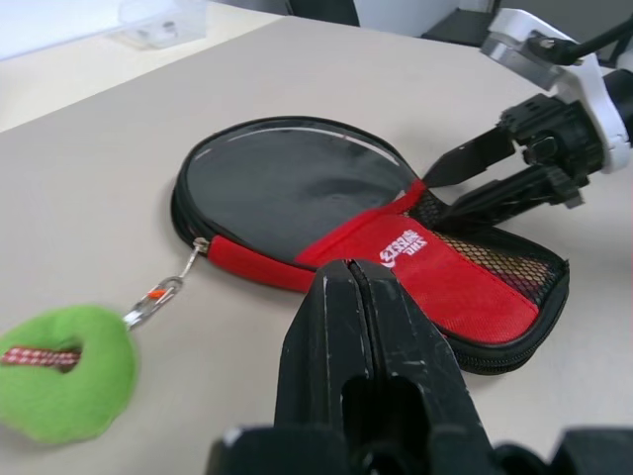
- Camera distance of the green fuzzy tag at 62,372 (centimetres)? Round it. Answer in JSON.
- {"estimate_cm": 18}
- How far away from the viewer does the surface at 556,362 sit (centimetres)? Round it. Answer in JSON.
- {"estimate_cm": 20}
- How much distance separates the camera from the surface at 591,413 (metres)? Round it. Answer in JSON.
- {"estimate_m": 0.18}
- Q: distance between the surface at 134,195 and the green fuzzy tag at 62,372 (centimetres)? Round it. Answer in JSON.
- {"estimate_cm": 15}
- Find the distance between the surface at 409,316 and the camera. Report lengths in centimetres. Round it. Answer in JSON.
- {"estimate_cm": 7}
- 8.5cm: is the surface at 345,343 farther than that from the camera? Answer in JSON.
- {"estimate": false}
